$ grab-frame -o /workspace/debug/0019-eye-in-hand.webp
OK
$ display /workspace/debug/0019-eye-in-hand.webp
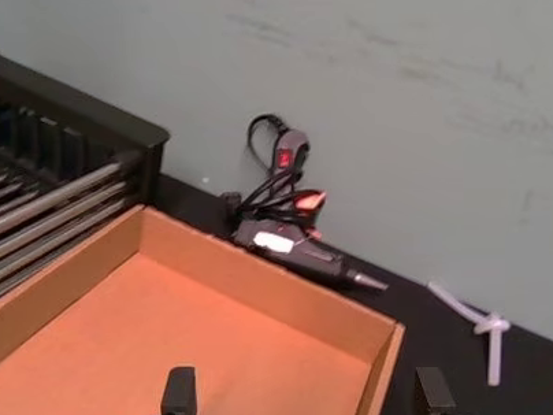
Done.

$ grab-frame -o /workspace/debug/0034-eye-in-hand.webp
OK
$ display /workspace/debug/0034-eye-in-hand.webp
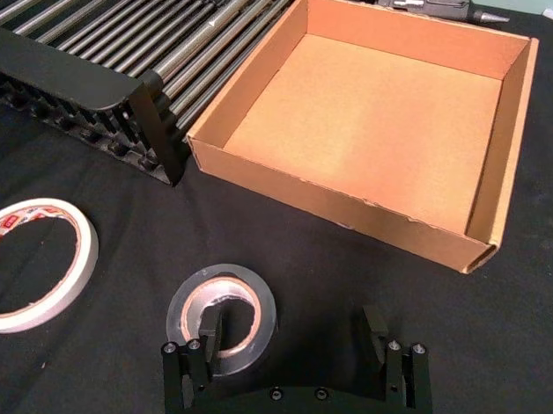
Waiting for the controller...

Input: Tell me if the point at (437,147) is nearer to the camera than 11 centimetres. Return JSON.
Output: {"answer": false}
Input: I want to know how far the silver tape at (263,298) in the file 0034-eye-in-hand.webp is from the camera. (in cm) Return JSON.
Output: {"answer_cm": 20.1}
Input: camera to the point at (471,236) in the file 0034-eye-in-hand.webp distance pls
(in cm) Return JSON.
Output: {"answer_cm": 21.4}
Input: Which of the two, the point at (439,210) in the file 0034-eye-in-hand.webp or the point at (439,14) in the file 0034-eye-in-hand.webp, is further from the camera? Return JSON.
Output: {"answer": "point at (439,14) in the file 0034-eye-in-hand.webp"}
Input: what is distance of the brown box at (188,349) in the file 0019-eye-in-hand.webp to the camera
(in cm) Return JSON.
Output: {"answer_cm": 33.5}
